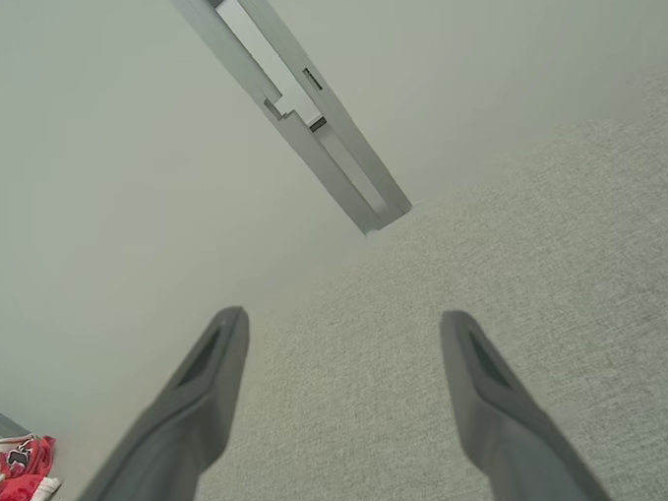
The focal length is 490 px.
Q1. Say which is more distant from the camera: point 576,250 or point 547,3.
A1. Point 547,3.

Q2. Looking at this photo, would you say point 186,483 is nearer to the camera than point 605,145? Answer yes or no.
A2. Yes.

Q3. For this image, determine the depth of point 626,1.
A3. About 630 mm.

